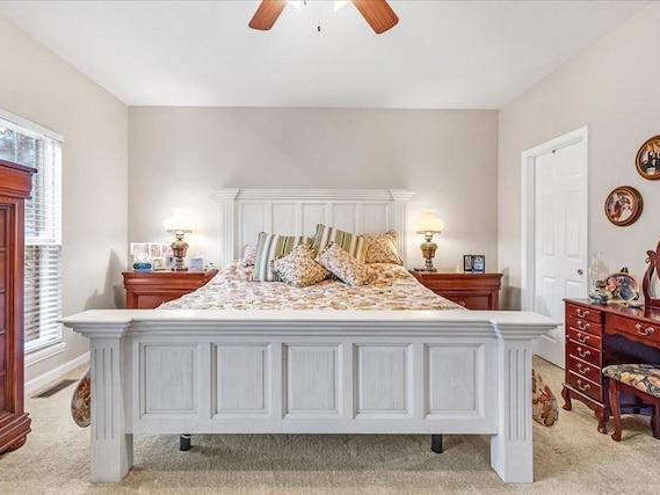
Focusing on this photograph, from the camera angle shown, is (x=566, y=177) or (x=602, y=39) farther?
(x=566, y=177)

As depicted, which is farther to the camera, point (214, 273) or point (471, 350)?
point (214, 273)

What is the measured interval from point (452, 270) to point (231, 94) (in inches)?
121

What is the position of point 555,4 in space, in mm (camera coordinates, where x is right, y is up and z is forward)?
(1427, 1549, 2439)

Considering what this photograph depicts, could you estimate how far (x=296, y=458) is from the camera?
1881 millimetres

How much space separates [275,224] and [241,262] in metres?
0.67

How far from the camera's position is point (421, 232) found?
4.10 m

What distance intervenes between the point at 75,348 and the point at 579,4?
15.3ft

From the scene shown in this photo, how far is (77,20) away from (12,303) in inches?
76.7

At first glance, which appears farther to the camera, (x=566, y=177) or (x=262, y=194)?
(x=262, y=194)

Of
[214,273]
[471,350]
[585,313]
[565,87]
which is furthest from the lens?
[214,273]

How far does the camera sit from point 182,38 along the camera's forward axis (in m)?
2.76

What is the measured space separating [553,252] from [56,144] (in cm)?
447

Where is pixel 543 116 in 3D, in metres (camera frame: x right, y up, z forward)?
(1.97, 1.21, 3.55)

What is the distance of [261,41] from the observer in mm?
2823

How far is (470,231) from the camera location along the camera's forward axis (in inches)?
171

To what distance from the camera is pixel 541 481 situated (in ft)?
5.62

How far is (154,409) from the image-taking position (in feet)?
5.38

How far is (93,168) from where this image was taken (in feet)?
11.6

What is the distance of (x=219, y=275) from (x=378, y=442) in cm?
208

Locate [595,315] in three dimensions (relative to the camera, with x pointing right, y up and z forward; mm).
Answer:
(1641, -423, 2383)

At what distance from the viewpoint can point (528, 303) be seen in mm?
3889

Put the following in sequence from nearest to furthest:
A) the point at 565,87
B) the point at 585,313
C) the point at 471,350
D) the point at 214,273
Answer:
the point at 471,350 < the point at 585,313 < the point at 565,87 < the point at 214,273
